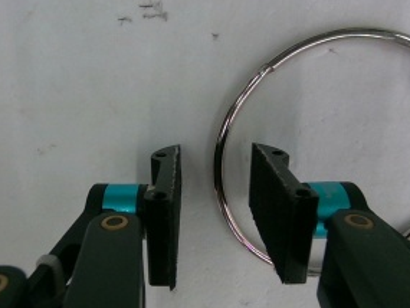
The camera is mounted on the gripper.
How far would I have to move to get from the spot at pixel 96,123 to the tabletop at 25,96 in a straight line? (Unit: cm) They're about 2.5 cm apart.
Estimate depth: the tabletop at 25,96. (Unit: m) Its depth is about 0.101 m.
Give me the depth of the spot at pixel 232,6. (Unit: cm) About 10.0 cm.
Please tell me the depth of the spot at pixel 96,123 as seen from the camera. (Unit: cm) 10.4 cm.
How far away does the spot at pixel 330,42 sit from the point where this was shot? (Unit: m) 0.104 m or so.
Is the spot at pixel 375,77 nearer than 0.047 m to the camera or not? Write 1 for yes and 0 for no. 0
